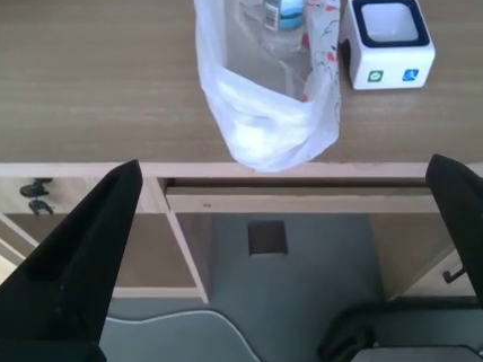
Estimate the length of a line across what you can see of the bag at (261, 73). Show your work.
Physical span ≈ 13.5 cm
Endpoints: (198, 74), (337, 73)
Span in pixels = √((337 − 198)² + (74 − 73)²) = 139 px
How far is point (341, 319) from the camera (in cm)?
99.8
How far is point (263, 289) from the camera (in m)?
1.041
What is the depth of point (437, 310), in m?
1.014
